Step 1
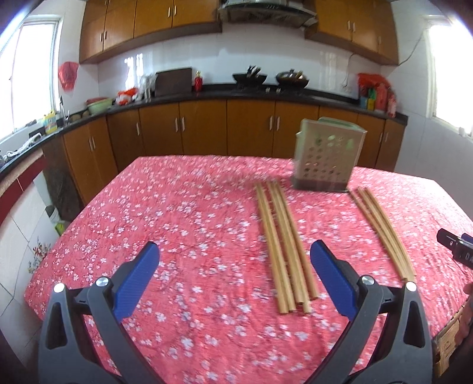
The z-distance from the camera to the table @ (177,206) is 30.0 cm.
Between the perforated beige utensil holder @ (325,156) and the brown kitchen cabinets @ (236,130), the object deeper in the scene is the brown kitchen cabinets.
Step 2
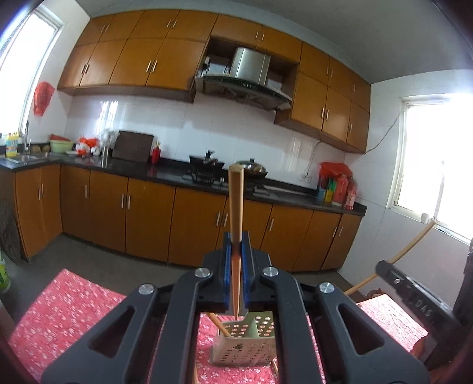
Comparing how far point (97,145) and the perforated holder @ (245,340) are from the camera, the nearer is the perforated holder @ (245,340).
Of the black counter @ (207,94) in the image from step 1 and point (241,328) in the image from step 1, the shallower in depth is point (241,328) in the image from step 1.
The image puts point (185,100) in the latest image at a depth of 153.9 cm.
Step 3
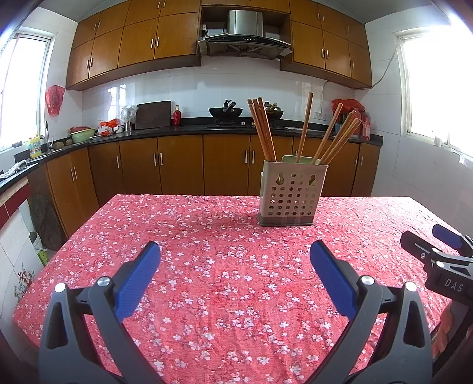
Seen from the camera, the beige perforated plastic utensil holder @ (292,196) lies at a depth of 35.5 cm.
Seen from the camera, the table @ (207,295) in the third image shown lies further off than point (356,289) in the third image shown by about 15.6 cm.
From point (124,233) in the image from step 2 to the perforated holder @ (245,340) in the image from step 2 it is 138.1 cm.
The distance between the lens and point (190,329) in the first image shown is 13.6 cm.
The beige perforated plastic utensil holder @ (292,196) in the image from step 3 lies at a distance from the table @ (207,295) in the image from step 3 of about 24.5 cm.
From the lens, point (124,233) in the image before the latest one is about 123.5 cm away.
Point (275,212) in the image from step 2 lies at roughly 142.0 cm from the camera.
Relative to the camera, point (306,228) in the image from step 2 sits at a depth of 151.7 cm.
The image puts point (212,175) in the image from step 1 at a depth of 39.6 cm.
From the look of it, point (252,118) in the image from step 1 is 131.8 cm from the camera.
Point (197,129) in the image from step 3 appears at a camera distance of 138.9 cm.
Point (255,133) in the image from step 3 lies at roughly 138.6 cm from the camera.
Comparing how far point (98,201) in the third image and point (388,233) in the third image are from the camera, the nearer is point (388,233) in the third image.
